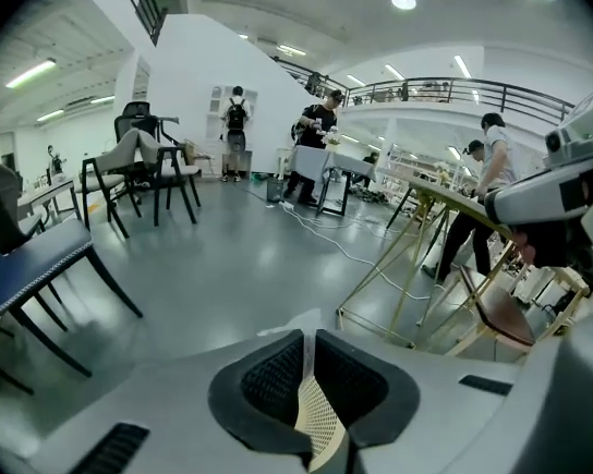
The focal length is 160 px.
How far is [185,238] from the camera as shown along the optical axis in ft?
3.88

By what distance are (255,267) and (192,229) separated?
2.422ft

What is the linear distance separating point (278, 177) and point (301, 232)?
3210 mm

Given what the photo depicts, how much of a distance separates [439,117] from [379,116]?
6.392 feet

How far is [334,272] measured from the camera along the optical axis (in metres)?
1.12

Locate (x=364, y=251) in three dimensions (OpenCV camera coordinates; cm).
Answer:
(65.4, 13.2, 150.0)

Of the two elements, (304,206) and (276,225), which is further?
(304,206)

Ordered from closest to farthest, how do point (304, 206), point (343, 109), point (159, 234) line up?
point (159, 234), point (304, 206), point (343, 109)

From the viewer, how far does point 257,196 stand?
2.43m

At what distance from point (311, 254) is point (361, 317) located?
2.028ft

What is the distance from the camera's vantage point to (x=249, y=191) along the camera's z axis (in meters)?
2.65

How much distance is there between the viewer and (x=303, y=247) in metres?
1.35

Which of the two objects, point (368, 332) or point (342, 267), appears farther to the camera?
point (342, 267)

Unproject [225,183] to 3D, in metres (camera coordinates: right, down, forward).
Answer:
(-1.314, -0.990, 2.898)

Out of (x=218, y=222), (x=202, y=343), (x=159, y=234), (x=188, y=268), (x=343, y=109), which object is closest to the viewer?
(x=202, y=343)

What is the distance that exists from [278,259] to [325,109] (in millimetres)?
2196

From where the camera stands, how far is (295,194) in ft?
9.40

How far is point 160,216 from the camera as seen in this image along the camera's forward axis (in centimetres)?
142.6

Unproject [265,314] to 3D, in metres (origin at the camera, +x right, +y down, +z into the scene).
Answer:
(-0.153, 0.368, 0.736)

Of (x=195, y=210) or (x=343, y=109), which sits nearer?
(x=195, y=210)

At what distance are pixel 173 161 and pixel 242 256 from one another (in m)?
0.91

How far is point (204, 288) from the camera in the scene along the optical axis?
0.80 m

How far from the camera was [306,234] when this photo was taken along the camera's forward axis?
157.6 centimetres
